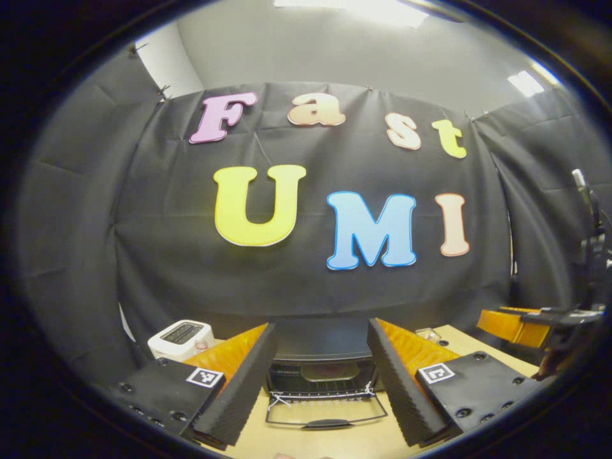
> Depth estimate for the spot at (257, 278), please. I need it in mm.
682 mm, roughly.
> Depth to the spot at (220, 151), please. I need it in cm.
Approximately 74.8 cm.
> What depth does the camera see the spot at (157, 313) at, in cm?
63.2 cm.
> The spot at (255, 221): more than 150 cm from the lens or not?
No
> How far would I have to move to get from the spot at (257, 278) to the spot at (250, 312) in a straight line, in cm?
15.1 cm
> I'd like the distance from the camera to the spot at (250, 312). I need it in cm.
I'd say 67.3 cm.
